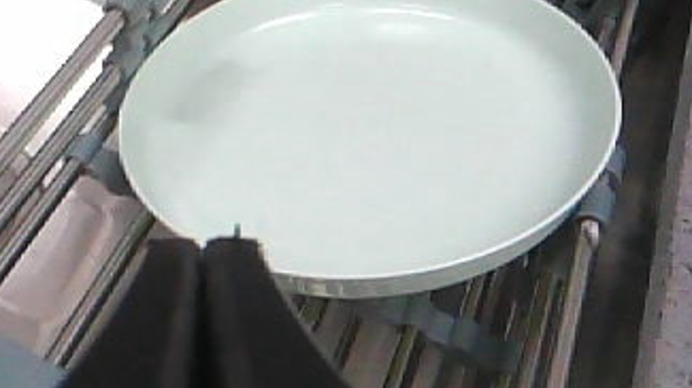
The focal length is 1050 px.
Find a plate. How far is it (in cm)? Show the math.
Location: (399, 126)
Opposite edges: (120, 132), (616, 132)
Size in the image = 616 - 120 = 496 px
Actual size ≈ 17.5 cm
Distance = focal length · actual size / size in the image = 1050 · 17.5 / 496 = 37.0 cm
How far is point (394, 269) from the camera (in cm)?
33.5
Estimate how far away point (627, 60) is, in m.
0.442
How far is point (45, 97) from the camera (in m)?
0.348
